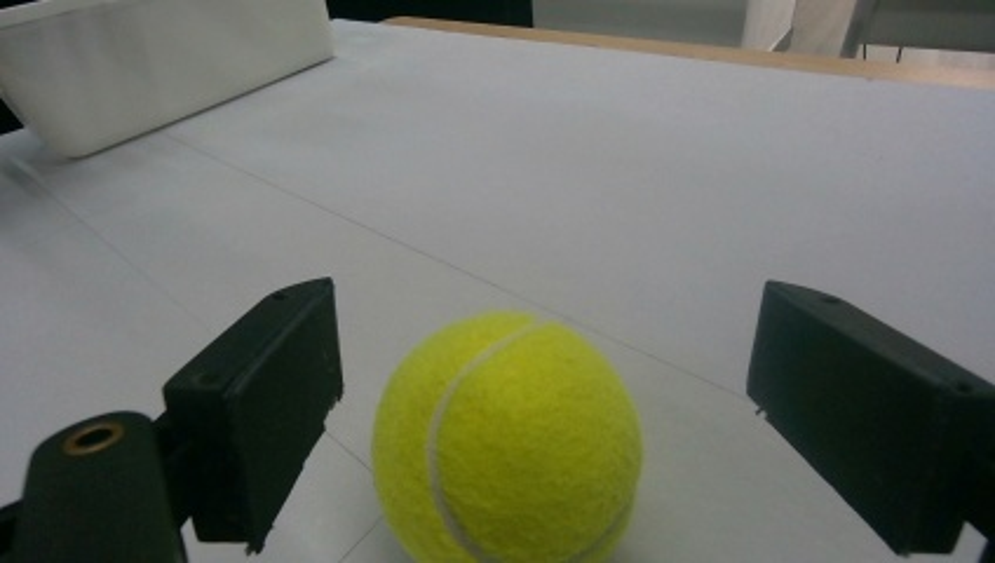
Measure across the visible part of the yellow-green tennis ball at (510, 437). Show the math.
Actual size ≈ 6.3 cm
Opposite edges: (374, 437), (639, 437)
Size in the image = 639 - 374 = 265 px
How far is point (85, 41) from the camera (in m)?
0.359
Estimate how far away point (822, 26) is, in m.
1.474
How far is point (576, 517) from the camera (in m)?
0.106
